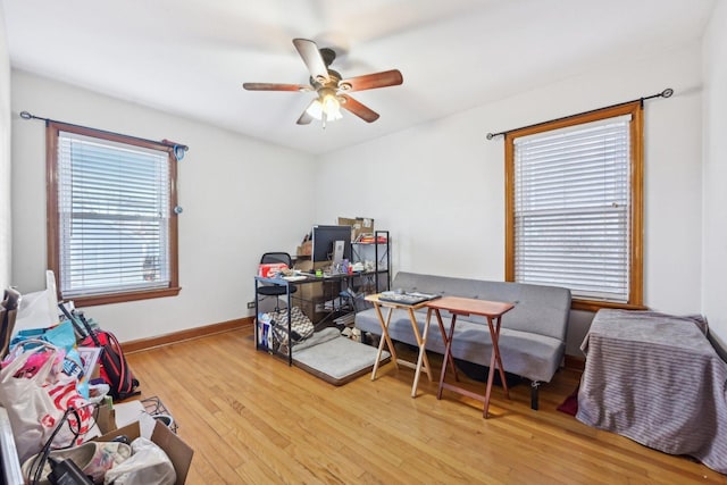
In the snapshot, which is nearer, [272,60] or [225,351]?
[272,60]

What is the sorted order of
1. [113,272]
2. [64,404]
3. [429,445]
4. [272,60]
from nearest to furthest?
[64,404], [429,445], [272,60], [113,272]

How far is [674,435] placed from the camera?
1608 mm

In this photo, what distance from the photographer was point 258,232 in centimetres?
424

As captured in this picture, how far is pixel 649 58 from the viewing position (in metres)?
2.29

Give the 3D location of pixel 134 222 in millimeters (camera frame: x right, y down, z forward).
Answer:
(-2421, -216, 3207)

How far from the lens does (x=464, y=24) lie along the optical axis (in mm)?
1965

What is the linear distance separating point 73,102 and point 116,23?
1381 mm

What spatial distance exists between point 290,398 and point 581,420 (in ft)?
6.39

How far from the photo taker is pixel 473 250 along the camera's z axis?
3230 millimetres

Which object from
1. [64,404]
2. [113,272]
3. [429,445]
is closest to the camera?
[64,404]

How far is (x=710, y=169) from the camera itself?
199 centimetres

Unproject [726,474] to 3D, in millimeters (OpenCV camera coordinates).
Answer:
(1772, 1132, 1480)

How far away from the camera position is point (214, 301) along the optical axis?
3.78 metres

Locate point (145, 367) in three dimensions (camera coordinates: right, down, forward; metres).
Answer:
(-1.99, 1.14, 2.77)

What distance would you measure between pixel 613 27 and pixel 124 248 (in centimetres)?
454

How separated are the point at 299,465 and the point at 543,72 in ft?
10.9

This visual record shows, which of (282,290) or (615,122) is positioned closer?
(615,122)

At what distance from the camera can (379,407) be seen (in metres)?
2.12

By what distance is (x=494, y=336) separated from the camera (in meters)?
2.05

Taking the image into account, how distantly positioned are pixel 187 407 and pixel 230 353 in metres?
0.99

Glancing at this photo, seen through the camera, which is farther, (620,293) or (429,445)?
(620,293)

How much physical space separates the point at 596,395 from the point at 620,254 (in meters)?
1.20
